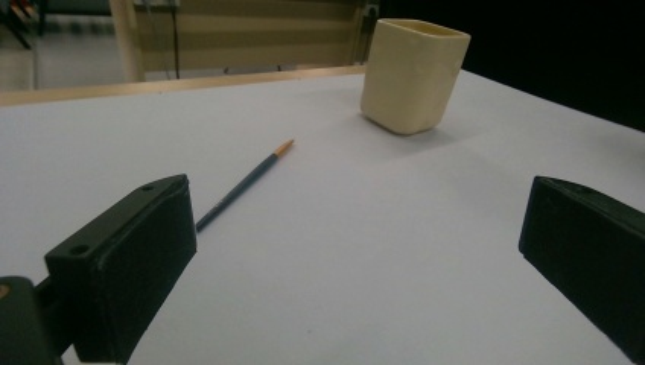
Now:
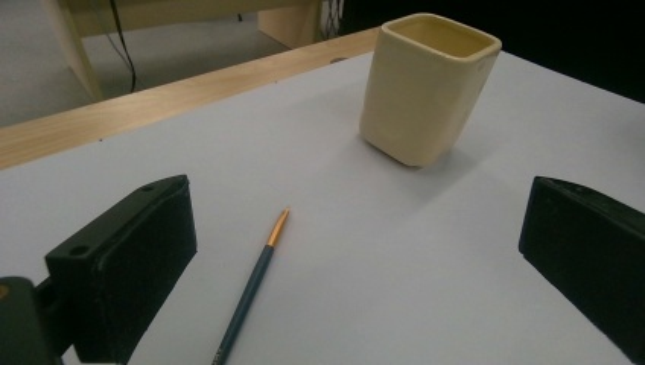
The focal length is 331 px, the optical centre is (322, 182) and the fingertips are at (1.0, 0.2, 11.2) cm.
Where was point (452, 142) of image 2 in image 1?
[435, 120]
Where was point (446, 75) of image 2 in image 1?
[422, 48]
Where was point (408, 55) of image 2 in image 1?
[396, 36]
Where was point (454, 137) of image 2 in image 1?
[435, 114]
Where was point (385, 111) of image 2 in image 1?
[379, 86]
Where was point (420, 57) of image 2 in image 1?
[404, 36]
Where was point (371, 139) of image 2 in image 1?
[368, 112]
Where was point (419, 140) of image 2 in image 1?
[403, 108]
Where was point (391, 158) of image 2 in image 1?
[384, 129]
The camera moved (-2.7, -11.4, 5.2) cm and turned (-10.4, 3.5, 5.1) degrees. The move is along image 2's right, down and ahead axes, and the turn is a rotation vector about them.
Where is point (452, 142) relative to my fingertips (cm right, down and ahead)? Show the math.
In image 1: (435, 120)
Lens distortion: small
Corrected for the turn = (435, 120) rotated by (10.4, -3.5, -5.1) degrees = (410, 47)
Parallax in y = 47 - 142 = -95 px
Pixels from centre = 47 - 182 = -135 px
Depth = (focal length × move down - pixels from centre × move ahead) / parallax = (331 × (-11.4) - (-135) × 5.2) / (-95) = (-3773.4 - (-702)) / (-95) = -3071.4 / (-95) = 32.3 cm
Right of the camera = (x - centre x) × depth / focal length = (452 - 322) × 32.3 / 331 = 12.7 cm
Down from the camera = (y - centre y) × depth / focal length = (142 - 182) × 32.3 / 331 = -3.9 cm
Offset = (right, down, depth) - fingertips = (12.7, -3.9, 32.3) - (1.0, 0.2, 11.2) = (11.7, -4.1, 21.1) cm
Is that point where the fingertips would close? no
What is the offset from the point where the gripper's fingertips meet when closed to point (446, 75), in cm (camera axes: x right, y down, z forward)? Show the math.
In image 1: (422, 48)
Lens distortion: small
Corrected for the turn = (422, 48) rotated by (10.4, -3.5, -5.1) degrees = (393, -34)
Parallax in y = -34 - 75 = -109 px
Pixels from centre = -34 - 182 = -216 px
Depth = (focal length × move down - pixels from centre × move ahead) / parallax = (331 × (-11.4) - (-216) × 5.2) / (-109) = (-3773.4 - (-1123.2)) / (-109) = -2650.2 / (-109) = 24.3 cm
Right of the camera = (x - centre x) × depth / focal length = (446 - 322) × 24.3 / 331 = 9.1 cm
Down from the camera = (y - centre y) × depth / focal length = (75 - 182) × 24.3 / 331 = -7.9 cm
Offset = (right, down, depth) - fingertips = (9.1, -7.9, 24.3) - (1.0, 0.2, 11.2) = (8.1, -8.1, 13.1) cm
Is that point where the fingertips would close? no
